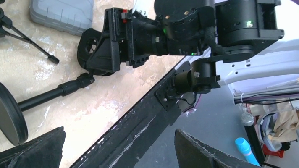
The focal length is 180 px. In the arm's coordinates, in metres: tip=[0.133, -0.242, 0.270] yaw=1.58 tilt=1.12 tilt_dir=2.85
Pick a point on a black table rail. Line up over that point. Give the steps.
Black table rail: at (116, 143)
Spot straight below the gripper: (56, 134)
Error right in the picture ≈ 0.140 m
Error up in the picture ≈ -0.018 m
Picture right, in the arm's axes = (cos(yaw), sin(yaw)) = (cos(1.58), sin(1.58)) = (-0.009, 1.000)
Picture up, in the arm's axes = (-sin(yaw), cos(yaw)) = (-1.000, -0.009)
Move = error right · picture right + error up · picture up = 0.140 · (-0.009, 1.000) + (-0.018) · (-1.000, -0.009) = (0.017, 0.140) m
Goal = tip + move = (0.133, -0.242) + (0.017, 0.140) = (0.150, -0.102) m
Distance to move = √(0.017² + 0.140²) = 0.141 m
Lined up before moving (within 0.02 m)? 0.141 ≥ 0.02, so no
